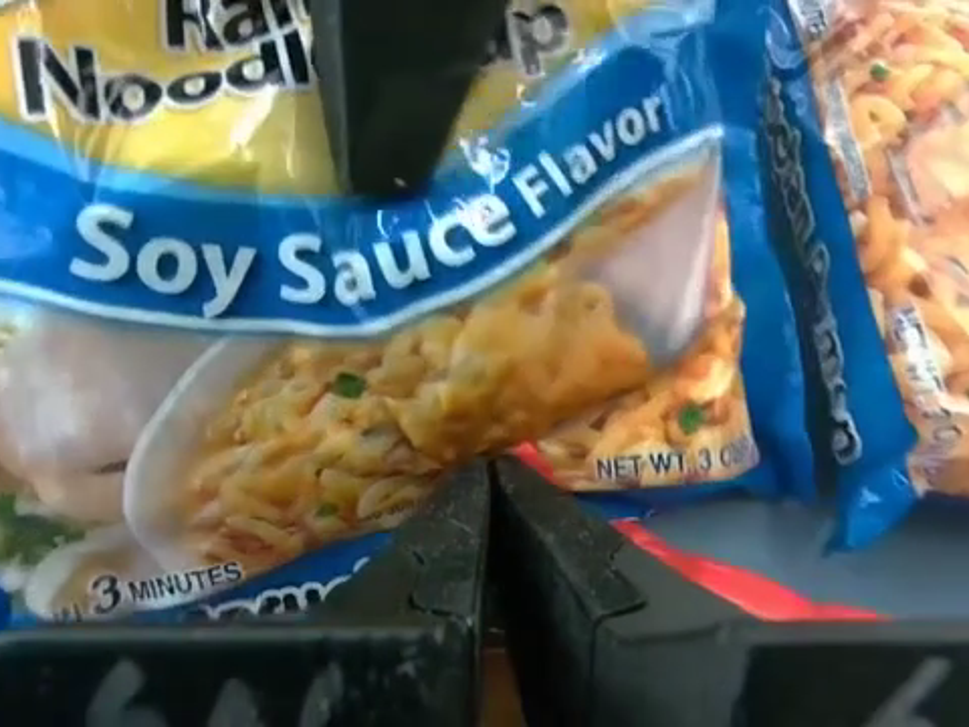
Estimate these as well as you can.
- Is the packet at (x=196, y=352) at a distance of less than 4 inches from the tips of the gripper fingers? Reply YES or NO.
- YES.
